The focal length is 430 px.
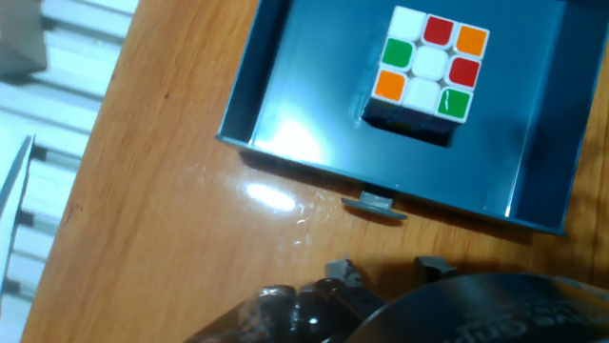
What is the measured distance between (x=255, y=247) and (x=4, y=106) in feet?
0.665

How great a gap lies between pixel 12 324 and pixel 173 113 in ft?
0.572

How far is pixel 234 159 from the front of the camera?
297mm

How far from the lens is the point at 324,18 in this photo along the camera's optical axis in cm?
30.7

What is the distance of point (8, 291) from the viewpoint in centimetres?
28.6

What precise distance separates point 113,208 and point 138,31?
4.98 inches

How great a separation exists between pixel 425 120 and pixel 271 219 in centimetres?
11.9

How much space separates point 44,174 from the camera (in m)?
0.296

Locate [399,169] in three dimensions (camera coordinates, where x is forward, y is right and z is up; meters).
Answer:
(0.293, 0.060, 0.004)

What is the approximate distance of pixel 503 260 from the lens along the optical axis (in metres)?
0.286

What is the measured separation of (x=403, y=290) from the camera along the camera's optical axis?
0.929 ft

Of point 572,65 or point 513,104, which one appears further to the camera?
point 513,104

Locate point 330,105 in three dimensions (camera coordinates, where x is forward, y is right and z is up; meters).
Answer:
(0.299, 0.014, 0.048)

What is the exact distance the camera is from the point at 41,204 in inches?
11.55

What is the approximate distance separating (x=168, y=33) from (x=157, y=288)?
17.7 centimetres

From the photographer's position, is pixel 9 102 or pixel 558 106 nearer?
pixel 558 106

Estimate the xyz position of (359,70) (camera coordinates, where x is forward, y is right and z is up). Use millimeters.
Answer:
(302, 34, 72)

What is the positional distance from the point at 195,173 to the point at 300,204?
75mm

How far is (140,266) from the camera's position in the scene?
0.287 m

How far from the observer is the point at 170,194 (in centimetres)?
29.4

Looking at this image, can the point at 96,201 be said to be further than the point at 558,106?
Yes
